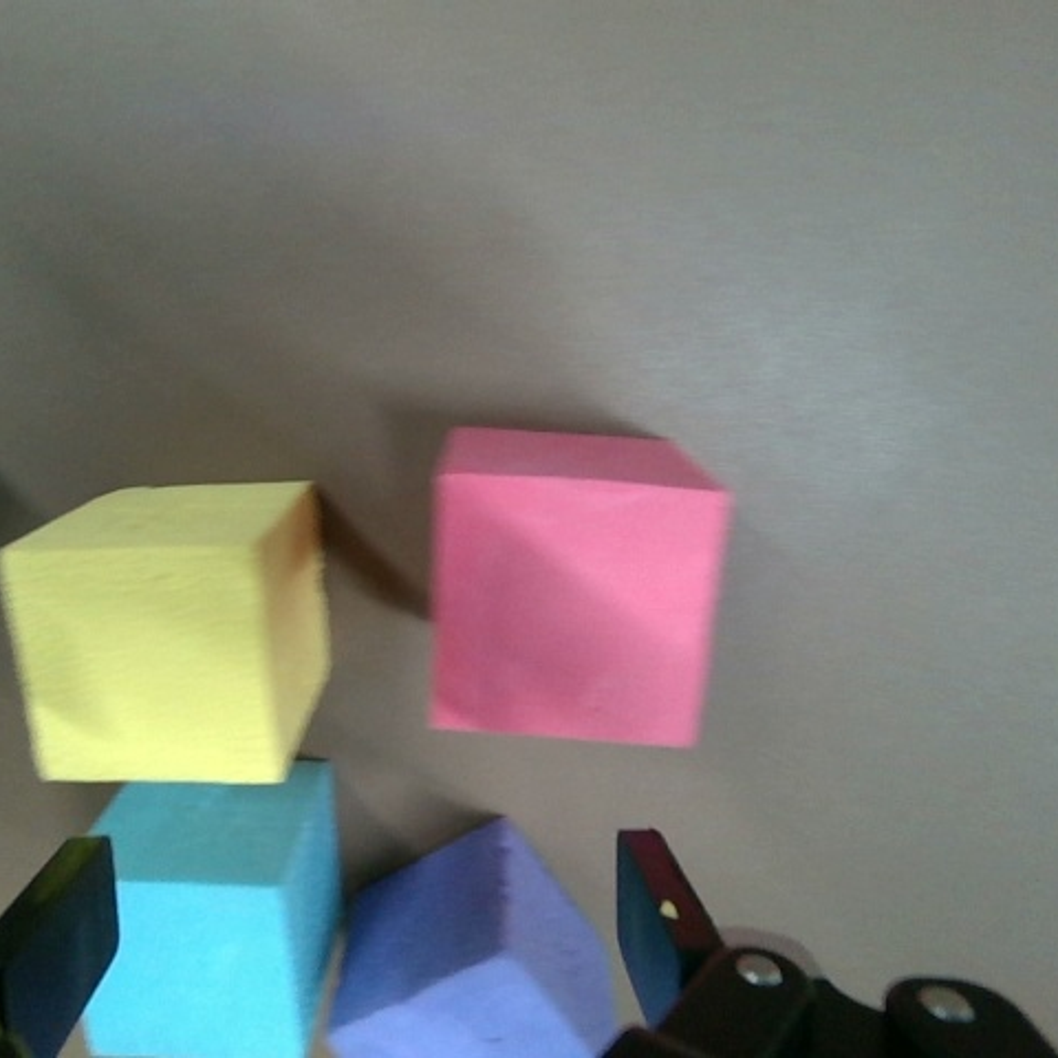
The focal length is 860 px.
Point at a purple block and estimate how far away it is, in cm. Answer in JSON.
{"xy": [474, 959], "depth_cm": 21.8}
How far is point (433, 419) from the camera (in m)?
0.231
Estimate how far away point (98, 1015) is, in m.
0.227
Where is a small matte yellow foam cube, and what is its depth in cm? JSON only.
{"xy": [166, 607], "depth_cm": 18.7}
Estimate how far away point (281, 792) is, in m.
0.252
